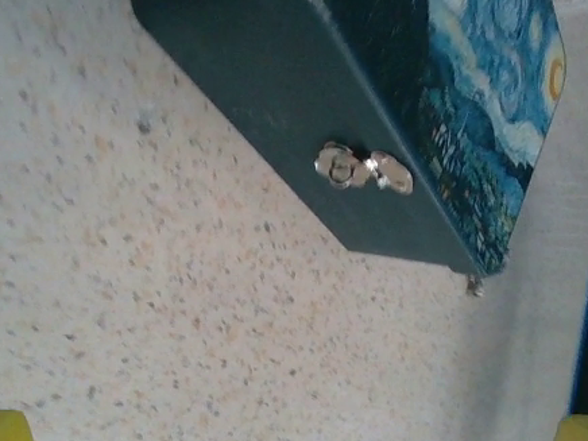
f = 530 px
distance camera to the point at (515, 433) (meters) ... 0.51
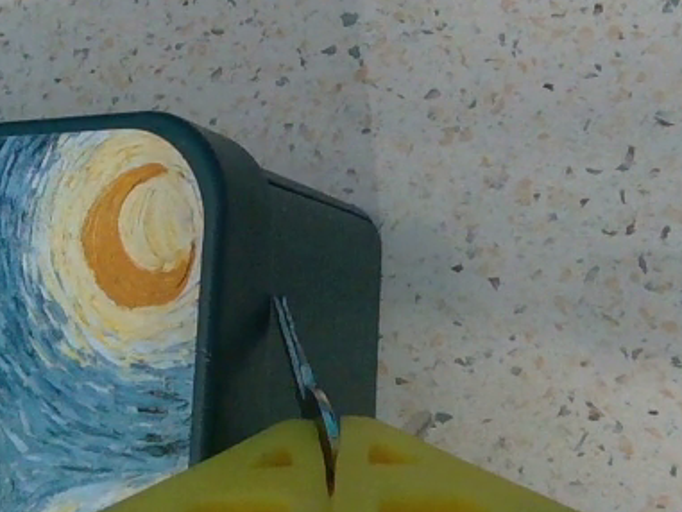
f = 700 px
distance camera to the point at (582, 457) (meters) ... 0.14
